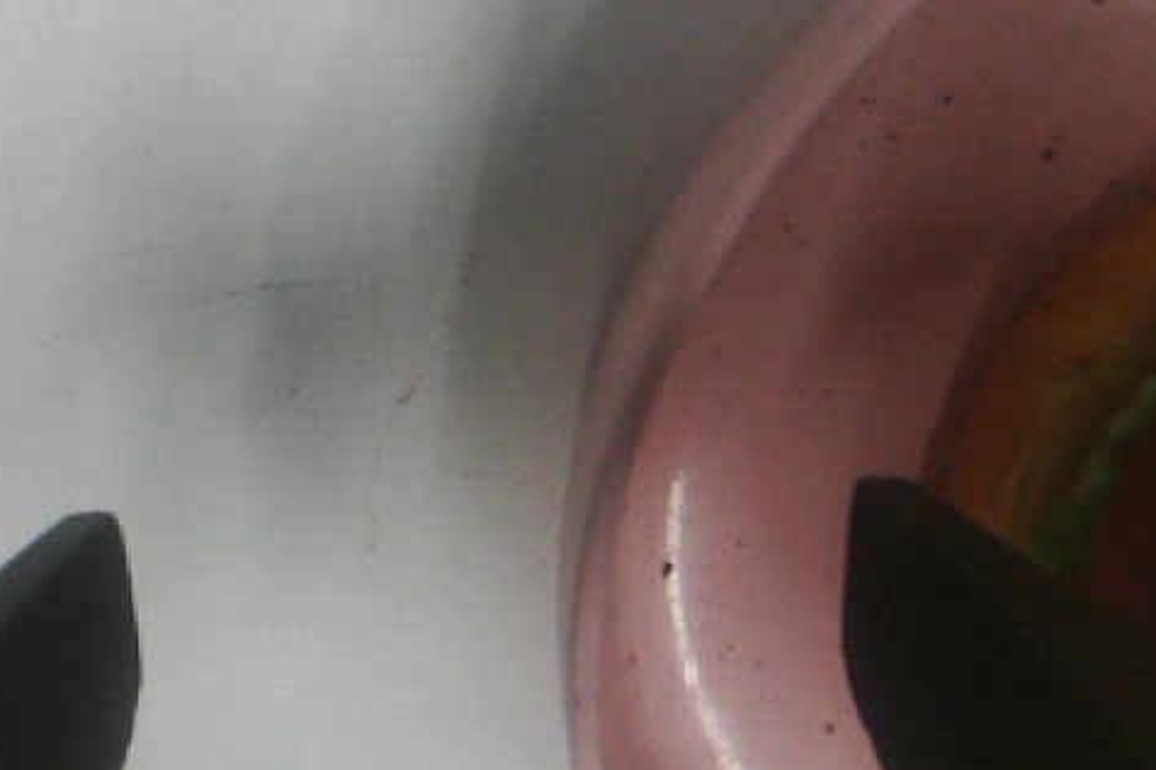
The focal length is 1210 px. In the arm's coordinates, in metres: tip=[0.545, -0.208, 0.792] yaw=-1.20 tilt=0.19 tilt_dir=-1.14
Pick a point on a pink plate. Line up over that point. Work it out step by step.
Pink plate: at (1038, 69)
Where the gripper would land: (417, 434)
Offset right in the image ~ 0.071 m
Offset up in the image ~ 0.044 m
Image right, in the arm's axes = (cos(yaw), sin(yaw)) = (cos(-1.20), sin(-1.20)) = (0.362, -0.932)
Image up, in the arm's axes = (-sin(yaw), cos(yaw)) = (0.932, 0.362)
Move = offset right * image right + offset up * image up = 0.071 * (0.362, -0.932) + 0.044 * (0.932, 0.362) = (0.067, -0.050) m
Target = tip + move = (0.545, -0.208) + (0.067, -0.050) = (0.612, -0.258) m
Length of the move = sqrt(0.067**2 + (-0.050)**2) = 0.084 m
Lined up before the move (within 0.02 m)? 0.084 >= 0.02, so no
